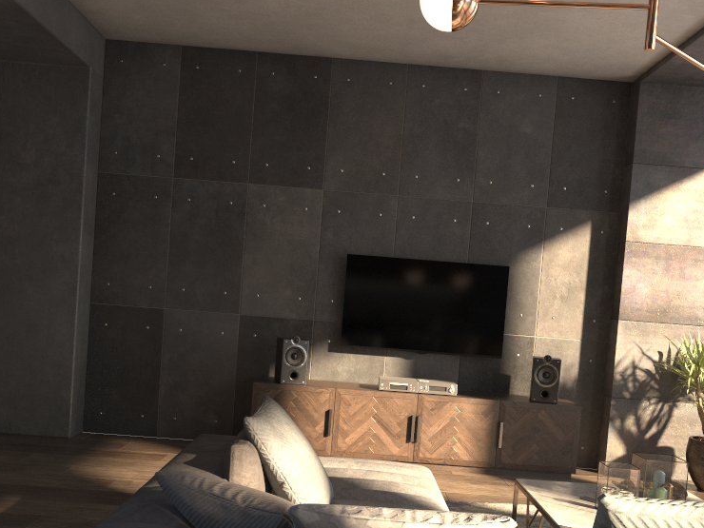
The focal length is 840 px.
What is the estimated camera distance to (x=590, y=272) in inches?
260

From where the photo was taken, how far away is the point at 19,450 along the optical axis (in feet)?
18.7

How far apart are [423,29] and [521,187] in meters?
1.53

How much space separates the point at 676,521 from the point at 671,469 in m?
1.88

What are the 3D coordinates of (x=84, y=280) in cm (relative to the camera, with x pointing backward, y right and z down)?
(-644, -203, 13)

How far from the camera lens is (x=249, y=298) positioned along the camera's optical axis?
21.7 ft

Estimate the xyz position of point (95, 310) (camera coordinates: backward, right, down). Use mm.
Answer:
(-6603, -2003, 368)

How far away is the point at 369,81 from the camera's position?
21.9 ft

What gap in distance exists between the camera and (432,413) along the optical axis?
6.05 metres

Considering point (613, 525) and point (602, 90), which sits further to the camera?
point (602, 90)

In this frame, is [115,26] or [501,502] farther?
[115,26]

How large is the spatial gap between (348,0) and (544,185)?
2210mm

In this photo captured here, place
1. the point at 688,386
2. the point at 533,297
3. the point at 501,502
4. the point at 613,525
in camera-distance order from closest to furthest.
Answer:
the point at 613,525, the point at 501,502, the point at 688,386, the point at 533,297

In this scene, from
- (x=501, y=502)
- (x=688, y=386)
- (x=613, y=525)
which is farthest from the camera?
(x=688, y=386)

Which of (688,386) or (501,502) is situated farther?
(688,386)

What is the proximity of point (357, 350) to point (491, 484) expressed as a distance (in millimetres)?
1545

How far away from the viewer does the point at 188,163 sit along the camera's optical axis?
21.8 ft

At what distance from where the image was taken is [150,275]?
21.7ft

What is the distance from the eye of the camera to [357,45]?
6320 millimetres

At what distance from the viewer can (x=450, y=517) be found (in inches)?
75.3

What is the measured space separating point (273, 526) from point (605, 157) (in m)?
5.37

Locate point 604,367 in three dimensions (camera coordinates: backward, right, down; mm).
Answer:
(-6583, 2005, 821)

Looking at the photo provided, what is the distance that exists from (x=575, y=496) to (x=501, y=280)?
2.68 metres
